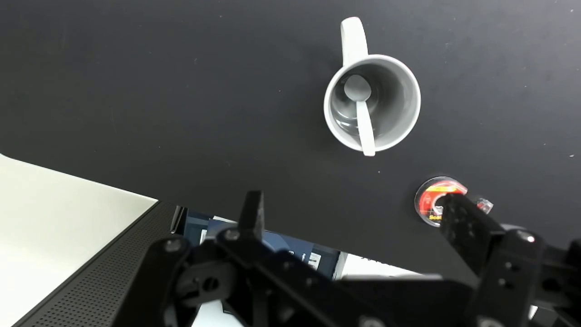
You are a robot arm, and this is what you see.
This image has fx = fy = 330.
Locate a spoon and estimate the distance from the camera (centimetres).
Answer:
(366, 129), 32.1cm
Find a mug and give the pixel.
Answer:
(410, 105)
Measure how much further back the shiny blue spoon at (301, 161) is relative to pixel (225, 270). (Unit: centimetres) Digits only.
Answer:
not in frame
what depth is pixel (537, 240) at
(Unit: centimetres) Digits only.
Answer:
11.5
